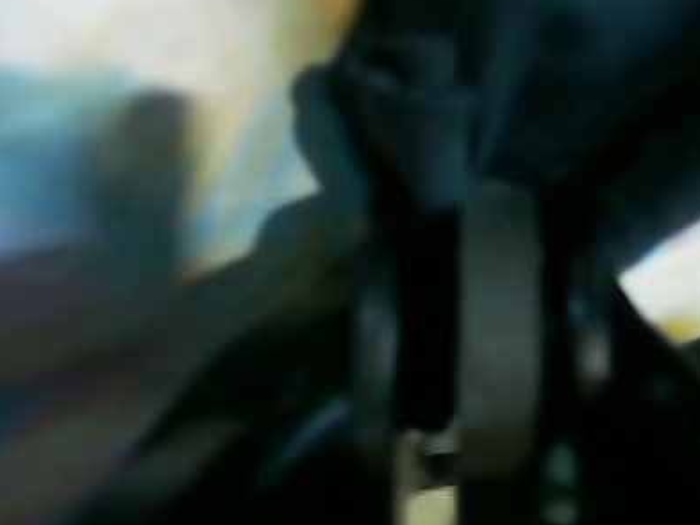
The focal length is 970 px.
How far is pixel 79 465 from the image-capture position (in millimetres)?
126

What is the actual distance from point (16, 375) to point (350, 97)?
5.2 centimetres

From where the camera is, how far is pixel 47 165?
0.113 meters

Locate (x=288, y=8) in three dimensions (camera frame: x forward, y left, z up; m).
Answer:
(0.112, 0.006, 0.028)

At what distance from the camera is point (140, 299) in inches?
4.74

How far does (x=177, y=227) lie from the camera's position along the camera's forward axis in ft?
0.388

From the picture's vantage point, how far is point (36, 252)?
0.116 meters

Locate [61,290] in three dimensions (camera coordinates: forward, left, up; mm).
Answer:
(118, 33, -3)

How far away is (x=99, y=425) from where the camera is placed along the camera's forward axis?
4.90 inches

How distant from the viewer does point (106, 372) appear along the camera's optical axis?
123 mm

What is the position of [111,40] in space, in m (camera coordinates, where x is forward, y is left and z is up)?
(0.110, 0.025, 0.024)

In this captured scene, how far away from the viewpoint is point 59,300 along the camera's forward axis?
118 millimetres

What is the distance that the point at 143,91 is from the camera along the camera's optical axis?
0.369 ft

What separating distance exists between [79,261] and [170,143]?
0.017 metres
